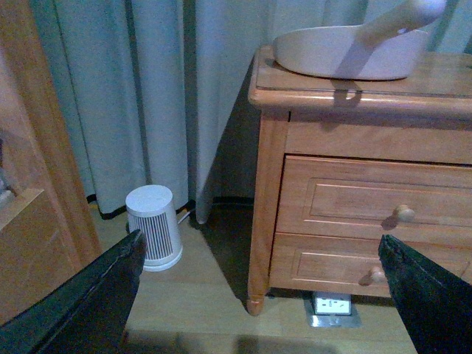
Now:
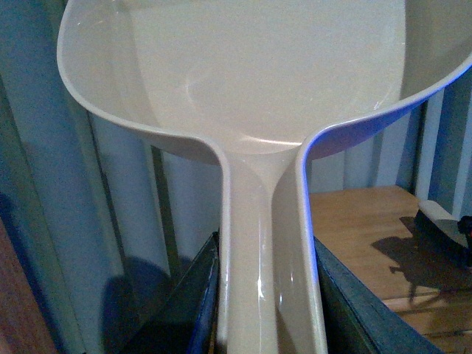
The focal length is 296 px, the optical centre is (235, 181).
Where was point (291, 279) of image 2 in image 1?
moved
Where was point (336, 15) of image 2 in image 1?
out of view
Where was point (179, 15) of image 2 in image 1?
out of view
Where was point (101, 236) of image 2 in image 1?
[123, 109]
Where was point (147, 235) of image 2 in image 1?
[168, 114]
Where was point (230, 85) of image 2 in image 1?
out of view
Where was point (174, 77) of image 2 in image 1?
out of view
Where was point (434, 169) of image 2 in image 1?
out of view
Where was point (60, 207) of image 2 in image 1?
[84, 67]
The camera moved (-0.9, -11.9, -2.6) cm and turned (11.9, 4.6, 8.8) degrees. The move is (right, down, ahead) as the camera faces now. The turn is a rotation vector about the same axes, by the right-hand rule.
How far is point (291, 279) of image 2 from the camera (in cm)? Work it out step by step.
Match in image 1: it moved, so can't triangulate
Depth by eye ~ 8.0 cm
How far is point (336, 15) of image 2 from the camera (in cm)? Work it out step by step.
Match in image 1: out of view, so can't triangulate
Depth by eye ~ 17.8 cm
